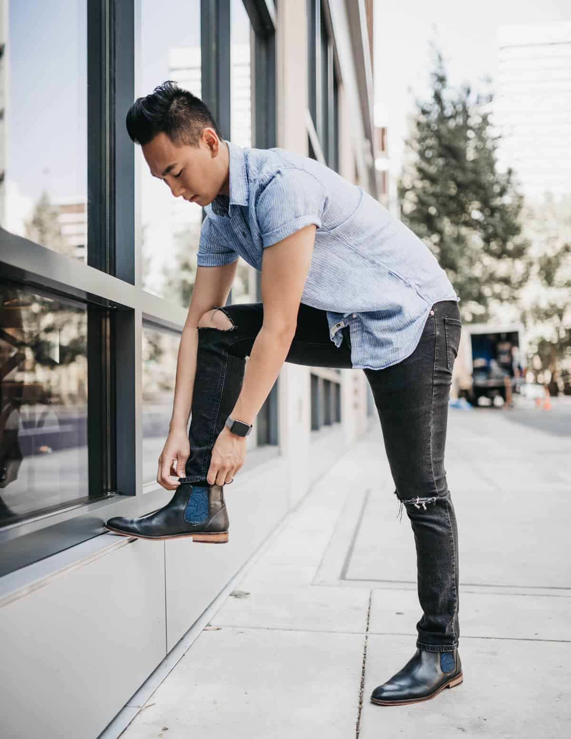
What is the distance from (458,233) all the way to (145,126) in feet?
83.9

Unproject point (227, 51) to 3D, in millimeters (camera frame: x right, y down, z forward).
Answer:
(-310, -1702, 3762)

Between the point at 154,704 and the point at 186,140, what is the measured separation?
4.75ft

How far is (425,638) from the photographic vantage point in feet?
6.40

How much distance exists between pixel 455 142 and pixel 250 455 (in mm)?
23888

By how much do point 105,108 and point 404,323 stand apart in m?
1.16

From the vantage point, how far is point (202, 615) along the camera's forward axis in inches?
101

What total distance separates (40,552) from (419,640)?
1.06 m

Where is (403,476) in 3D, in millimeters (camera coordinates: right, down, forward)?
(323, 292, 1919)

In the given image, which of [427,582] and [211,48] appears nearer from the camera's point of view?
[427,582]

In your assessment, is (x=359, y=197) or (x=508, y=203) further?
(x=508, y=203)

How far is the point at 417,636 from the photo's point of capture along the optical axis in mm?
2381

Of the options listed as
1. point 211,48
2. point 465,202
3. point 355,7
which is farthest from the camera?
point 465,202

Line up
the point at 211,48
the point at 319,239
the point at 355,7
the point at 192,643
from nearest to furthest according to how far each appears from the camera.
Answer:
the point at 319,239 → the point at 192,643 → the point at 211,48 → the point at 355,7

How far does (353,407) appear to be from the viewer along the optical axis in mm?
10914

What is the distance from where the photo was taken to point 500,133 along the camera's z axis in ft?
85.4

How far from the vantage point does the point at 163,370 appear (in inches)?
208

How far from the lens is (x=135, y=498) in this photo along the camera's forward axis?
218 cm

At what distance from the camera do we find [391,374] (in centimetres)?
188

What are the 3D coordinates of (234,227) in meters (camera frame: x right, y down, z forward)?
(-0.13, -0.37, 1.81)

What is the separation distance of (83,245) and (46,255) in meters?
0.55

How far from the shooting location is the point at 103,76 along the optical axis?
2.20 meters
